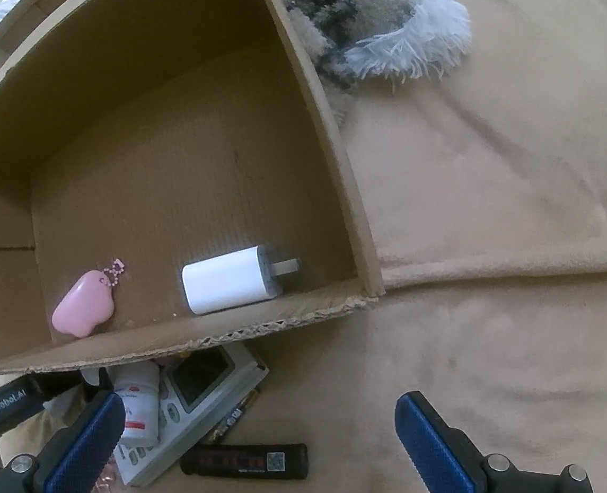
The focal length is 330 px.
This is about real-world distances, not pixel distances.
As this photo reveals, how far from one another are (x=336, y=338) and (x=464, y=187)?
0.368 feet

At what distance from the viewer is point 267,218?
0.610ft

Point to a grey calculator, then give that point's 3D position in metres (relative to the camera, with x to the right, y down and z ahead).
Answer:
(191, 406), at (-0.058, 0.084, 0.149)

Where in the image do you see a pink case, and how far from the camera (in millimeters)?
(82,306), 186 millimeters

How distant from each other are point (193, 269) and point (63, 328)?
126 millimetres

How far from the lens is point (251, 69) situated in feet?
0.641

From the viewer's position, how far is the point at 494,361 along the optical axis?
136 mm

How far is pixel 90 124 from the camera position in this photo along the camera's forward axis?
0.216 metres

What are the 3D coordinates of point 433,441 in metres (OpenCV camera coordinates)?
(0.038, 0.051, 0.073)

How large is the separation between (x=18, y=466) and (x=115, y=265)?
0.596 ft

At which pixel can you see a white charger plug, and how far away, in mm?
[230, 279], 150 mm

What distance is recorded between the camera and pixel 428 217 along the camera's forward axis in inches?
6.70

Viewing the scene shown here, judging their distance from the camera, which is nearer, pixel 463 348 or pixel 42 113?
pixel 463 348

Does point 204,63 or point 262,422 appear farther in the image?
point 204,63

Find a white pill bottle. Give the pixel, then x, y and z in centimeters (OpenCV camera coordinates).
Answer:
[139, 406], at (-8.3, 8.0, 13.6)

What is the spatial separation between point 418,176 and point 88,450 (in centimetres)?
19.8

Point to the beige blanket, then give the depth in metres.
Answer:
(503, 279), 0.148 metres

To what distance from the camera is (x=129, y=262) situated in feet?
0.669

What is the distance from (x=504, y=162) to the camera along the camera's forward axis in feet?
0.553

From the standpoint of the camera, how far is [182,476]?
0.150 m

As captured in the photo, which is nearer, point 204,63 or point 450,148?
point 450,148

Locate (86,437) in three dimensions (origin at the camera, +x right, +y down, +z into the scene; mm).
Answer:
(-59, 50, 63)
